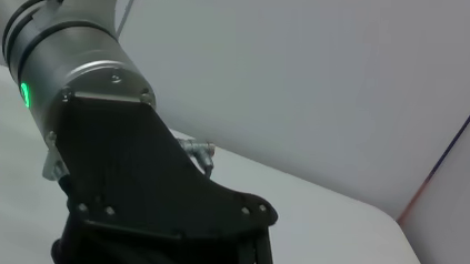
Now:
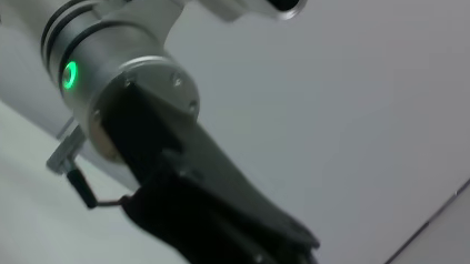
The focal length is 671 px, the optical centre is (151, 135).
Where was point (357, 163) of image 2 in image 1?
[398, 51]
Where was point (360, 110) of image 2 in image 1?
out of view
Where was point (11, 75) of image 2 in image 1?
hidden
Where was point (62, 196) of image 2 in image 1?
hidden
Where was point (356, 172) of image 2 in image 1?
[399, 60]
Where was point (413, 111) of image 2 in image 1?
out of view
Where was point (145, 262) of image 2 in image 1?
hidden
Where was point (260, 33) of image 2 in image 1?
out of view
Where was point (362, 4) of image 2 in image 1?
out of view
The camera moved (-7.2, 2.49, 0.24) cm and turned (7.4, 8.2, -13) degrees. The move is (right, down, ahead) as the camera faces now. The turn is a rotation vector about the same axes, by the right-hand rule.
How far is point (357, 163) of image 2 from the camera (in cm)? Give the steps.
Same point in image 1: (398, 51)
Lens distortion: small
Without the rotation = (398, 51) rotated by (-7.4, -8.2, 13) degrees = (296, 184)
Disparity in x = 296 − 357 = -61 px
Pixels from centre = 296 − 151 = 145 px
Depth = (focal length × move right − pixels from centre × move ahead) ÷ disparity = (671 × (-7.2) − 145 × 0.24) ÷ (-61) = (-4831.2 − 34.8) ÷ (-61) = -4866 ÷ (-61) = 79.8 cm
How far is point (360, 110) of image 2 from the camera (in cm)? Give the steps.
Same point in image 1: out of view, so can't triangulate
Depth by eye ≈ 76.5 cm
